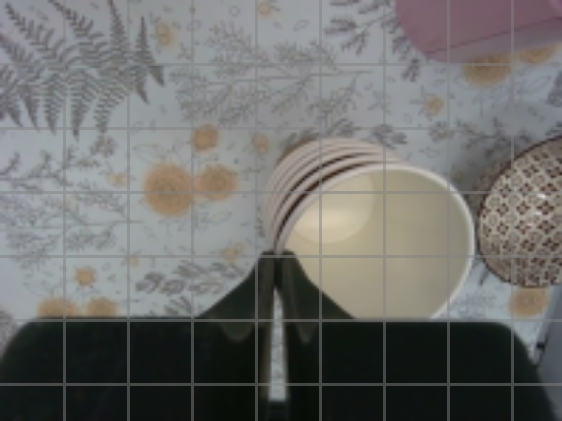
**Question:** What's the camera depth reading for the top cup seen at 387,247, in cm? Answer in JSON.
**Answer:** {"estimate_cm": 20.9}

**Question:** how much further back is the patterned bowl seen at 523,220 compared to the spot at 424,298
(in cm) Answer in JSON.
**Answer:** {"estimate_cm": 12.9}

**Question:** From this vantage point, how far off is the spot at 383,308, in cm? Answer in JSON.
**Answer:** {"estimate_cm": 17.9}

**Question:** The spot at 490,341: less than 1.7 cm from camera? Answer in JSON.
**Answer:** {"estimate": false}

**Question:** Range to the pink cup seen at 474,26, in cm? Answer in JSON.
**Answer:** {"estimate_cm": 19.0}

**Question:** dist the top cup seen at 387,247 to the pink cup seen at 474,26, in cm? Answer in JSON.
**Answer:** {"estimate_cm": 13.3}

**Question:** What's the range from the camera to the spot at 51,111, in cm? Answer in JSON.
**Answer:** {"estimate_cm": 27.1}

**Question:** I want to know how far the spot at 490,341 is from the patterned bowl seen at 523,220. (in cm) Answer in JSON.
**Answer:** {"estimate_cm": 33.1}

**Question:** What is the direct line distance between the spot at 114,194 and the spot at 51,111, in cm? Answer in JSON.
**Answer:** {"estimate_cm": 8.0}

